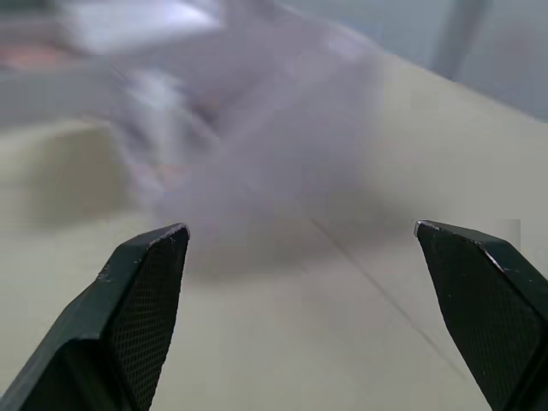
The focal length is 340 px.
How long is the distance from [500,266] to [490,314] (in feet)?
0.034

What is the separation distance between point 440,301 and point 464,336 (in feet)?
0.043

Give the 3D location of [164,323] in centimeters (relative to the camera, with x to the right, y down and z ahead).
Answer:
(-2.6, 2.8, 7.7)

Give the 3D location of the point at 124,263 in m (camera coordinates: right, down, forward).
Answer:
(-0.030, 0.012, 0.067)

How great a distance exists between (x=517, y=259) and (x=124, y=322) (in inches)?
3.07

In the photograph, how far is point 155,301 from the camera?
0.072 m

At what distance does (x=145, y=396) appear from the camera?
2.63 inches

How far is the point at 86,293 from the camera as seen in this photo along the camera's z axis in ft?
0.199

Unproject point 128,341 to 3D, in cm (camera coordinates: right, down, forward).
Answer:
(-2.7, 2.5, 6.1)

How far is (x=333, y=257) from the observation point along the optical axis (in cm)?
26.3

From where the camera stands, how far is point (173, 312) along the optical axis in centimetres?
8.4

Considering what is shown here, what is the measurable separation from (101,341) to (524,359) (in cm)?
7.3

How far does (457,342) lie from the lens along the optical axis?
81 mm

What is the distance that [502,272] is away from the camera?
0.214ft

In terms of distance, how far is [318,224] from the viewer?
28.7 cm

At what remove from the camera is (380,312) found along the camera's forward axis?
0.735 ft

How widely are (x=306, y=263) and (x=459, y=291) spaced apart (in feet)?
0.595
